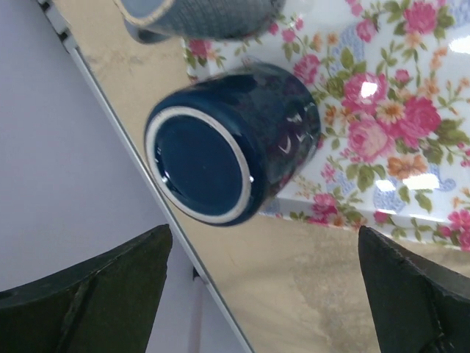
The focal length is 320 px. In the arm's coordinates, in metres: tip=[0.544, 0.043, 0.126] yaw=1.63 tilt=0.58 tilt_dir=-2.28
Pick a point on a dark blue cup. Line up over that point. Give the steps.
Dark blue cup: pixel (223, 147)
Where the gripper would land: (329, 156)
Offset right in the image ≈ -0.031 m
Offset up in the image ≈ 0.031 m
Image right, in the arm's axes = (cos(yaw), sin(yaw)) = (cos(1.63), sin(1.63)) = (-0.059, 0.998)
Image up, in the arm's axes = (-sin(yaw), cos(yaw)) = (-0.998, -0.059)
Move = offset right × image right + offset up × image up = -0.031 × (-0.059, 0.998) + 0.031 × (-0.998, -0.059) = (-0.029, -0.033) m
Goal = tip + move = (0.544, 0.043) + (-0.029, -0.033) = (0.515, 0.010) m
Distance to move = √((-0.029)² + (-0.033)²) = 0.044 m
Lined up to begin with (within 0.02 m)? 0.044 ≥ 0.02, so no
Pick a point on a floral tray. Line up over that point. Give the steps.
Floral tray: pixel (443, 110)
Where the gripper would land: (329, 156)
Offset right in the image ≈ 0.069 m
Offset up in the image ≈ 0.042 m
Image right, in the arm's axes = (cos(yaw), sin(yaw)) = (cos(1.63), sin(1.63)) = (-0.059, 0.998)
Image up, in the arm's axes = (-sin(yaw), cos(yaw)) = (-0.998, -0.059)
Move = offset right × image right + offset up × image up = 0.069 × (-0.059, 0.998) + 0.042 × (-0.998, -0.059) = (-0.046, 0.066) m
Goal = tip + move = (0.544, 0.043) + (-0.046, 0.066) = (0.498, 0.109) m
Distance to move = √((-0.046)² + 0.066²) = 0.080 m
Lined up to begin with (within 0.02 m)? 0.080 ≥ 0.02, so no
